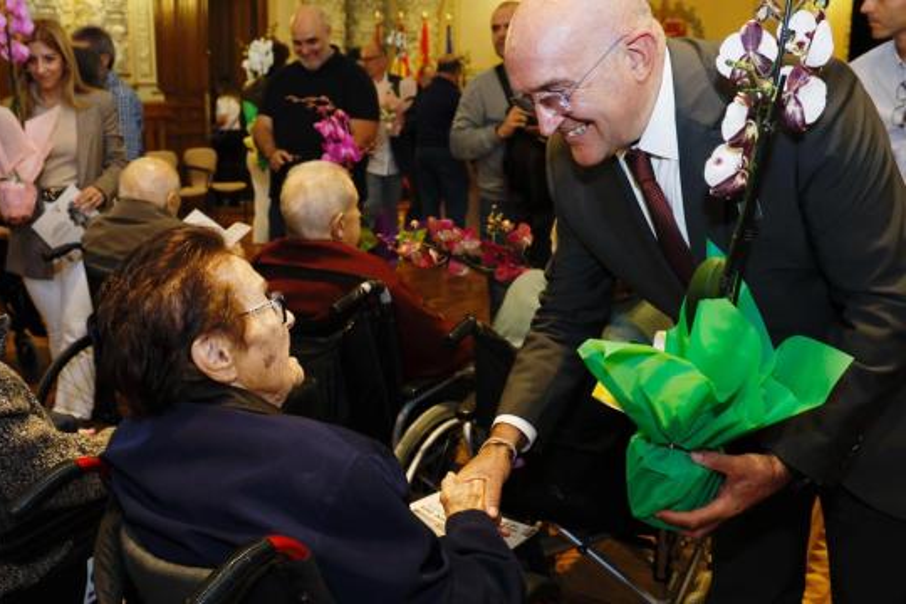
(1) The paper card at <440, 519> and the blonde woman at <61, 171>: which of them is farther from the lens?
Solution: blonde woman
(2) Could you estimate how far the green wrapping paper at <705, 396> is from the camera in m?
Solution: 2.05
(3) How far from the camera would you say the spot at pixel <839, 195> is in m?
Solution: 2.20
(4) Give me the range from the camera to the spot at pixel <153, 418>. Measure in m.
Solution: 2.20
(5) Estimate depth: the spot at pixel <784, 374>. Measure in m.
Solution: 2.15
